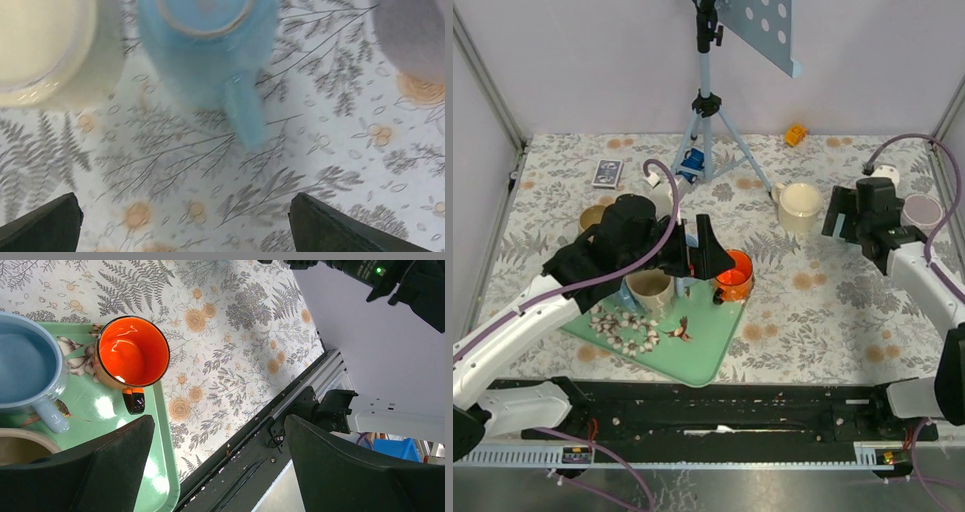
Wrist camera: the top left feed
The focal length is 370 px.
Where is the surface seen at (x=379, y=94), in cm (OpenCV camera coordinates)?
(11.2, -2.2, 28.1)

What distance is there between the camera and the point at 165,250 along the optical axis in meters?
0.269

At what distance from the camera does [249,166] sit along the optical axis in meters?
0.275

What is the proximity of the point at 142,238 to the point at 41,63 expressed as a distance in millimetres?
146

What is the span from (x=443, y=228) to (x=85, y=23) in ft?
0.902

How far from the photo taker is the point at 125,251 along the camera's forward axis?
0.881 feet

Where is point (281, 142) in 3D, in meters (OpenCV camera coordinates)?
(0.043, 0.012, 0.277)

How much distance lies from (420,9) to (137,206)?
21.9cm

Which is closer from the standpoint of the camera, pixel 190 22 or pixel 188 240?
pixel 190 22

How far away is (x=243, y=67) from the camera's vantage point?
0.192 meters

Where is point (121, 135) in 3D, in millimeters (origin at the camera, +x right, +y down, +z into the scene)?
(-77, 7, 276)

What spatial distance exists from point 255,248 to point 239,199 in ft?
0.125

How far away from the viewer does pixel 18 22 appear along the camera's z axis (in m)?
0.197

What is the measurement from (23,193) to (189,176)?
132 mm

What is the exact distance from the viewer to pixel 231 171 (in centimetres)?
27.5

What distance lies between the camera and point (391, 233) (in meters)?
0.272

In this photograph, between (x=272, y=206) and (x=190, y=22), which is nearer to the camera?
(x=190, y=22)

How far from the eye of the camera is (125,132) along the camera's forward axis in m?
0.276

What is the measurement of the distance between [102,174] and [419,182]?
0.763 ft

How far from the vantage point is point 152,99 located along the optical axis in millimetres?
279
